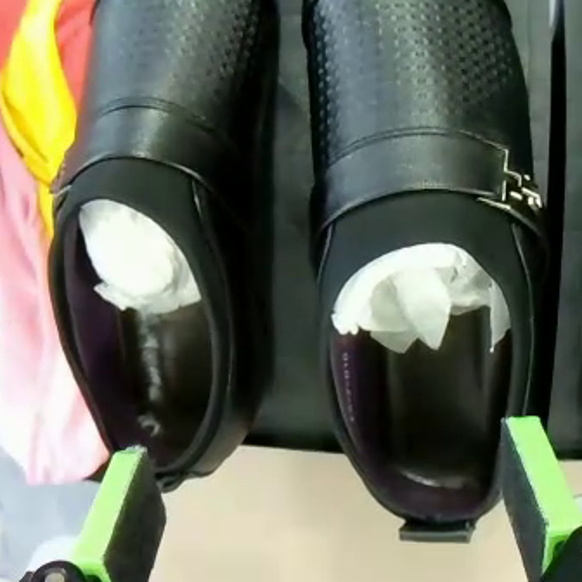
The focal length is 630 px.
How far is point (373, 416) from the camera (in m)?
0.20
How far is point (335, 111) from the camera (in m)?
0.20
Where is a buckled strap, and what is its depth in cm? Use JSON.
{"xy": [439, 160], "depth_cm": 18.3}
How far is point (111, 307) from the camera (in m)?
0.26
